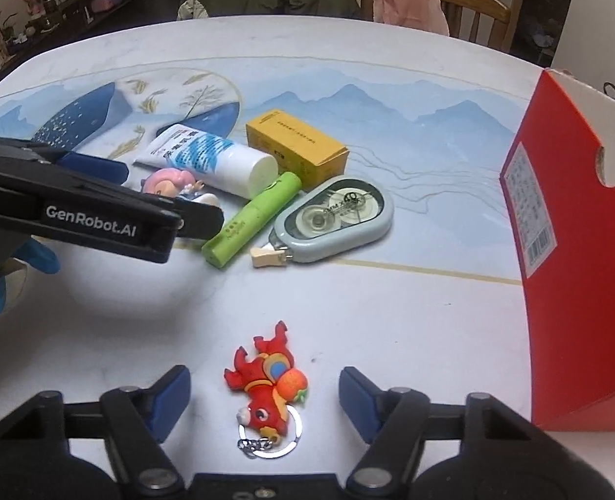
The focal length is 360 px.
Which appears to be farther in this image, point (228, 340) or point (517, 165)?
point (517, 165)

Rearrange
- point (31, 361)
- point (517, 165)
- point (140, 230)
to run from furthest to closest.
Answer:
point (517, 165) → point (31, 361) → point (140, 230)

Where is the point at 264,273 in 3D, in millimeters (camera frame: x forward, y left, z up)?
(212, 25, -13)

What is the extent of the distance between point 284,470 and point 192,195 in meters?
0.16

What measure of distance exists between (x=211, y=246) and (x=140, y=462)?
15.8 centimetres

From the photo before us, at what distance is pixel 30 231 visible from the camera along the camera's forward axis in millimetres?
102

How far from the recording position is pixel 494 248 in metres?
0.23

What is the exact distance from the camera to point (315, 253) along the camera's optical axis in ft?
0.69

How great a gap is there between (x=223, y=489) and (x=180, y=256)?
0.18 meters

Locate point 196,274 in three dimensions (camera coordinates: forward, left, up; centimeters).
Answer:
(21.0, 6.6, -1.4)

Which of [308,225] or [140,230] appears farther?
[308,225]

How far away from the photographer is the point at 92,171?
0.20 meters

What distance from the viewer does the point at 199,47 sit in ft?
1.38

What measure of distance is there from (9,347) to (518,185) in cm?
37.3

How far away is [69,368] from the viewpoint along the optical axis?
0.552ft

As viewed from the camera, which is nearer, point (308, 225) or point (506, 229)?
point (308, 225)

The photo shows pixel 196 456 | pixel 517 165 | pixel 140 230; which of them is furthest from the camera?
pixel 517 165

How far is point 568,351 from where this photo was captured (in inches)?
5.76

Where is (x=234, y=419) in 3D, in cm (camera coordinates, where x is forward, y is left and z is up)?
(16.0, 3.4, -8.1)

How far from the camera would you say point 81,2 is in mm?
2300

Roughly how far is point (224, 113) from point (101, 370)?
0.24m

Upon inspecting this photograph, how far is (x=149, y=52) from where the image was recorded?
1.392 feet

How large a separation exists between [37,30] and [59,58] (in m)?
2.65
